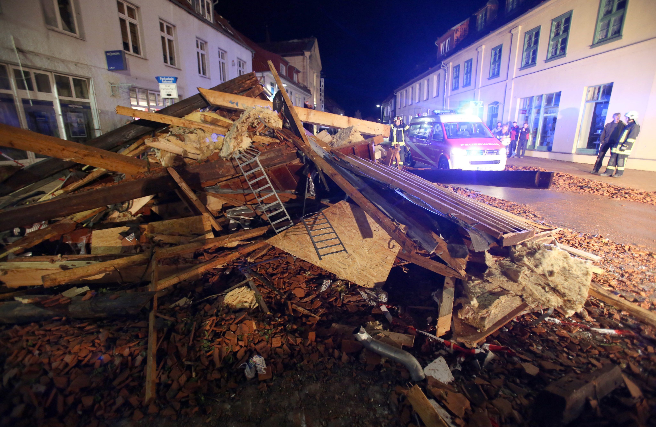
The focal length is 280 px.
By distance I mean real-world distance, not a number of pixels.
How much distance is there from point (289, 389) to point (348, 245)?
2.03 meters

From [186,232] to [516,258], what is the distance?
4763 millimetres

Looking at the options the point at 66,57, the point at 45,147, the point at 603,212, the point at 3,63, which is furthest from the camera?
the point at 66,57

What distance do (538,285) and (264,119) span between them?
223 inches

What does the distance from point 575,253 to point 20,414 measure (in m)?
6.79

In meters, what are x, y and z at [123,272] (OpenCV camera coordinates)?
(-2.80, 0.81, 3.87)

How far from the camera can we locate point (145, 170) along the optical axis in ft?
17.0

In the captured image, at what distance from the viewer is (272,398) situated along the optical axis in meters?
2.41

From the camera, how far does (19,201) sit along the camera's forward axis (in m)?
5.26

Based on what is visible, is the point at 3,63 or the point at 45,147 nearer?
the point at 45,147

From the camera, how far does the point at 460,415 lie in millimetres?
2143

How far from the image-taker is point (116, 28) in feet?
36.8

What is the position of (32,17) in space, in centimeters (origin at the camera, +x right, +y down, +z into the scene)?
(-891, -592, 853)

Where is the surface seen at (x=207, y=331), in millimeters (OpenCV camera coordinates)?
(-1274, 1252, 2992)

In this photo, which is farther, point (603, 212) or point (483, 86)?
point (483, 86)

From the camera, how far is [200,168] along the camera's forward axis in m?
5.27

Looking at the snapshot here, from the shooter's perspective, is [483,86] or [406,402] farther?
[483,86]

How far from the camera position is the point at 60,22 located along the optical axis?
368 inches

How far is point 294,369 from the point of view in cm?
269

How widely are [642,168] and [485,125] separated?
20.8 ft

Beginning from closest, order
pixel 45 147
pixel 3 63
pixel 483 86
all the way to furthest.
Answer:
pixel 45 147
pixel 3 63
pixel 483 86

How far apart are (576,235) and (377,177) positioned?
4021mm

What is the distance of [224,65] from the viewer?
66.9ft
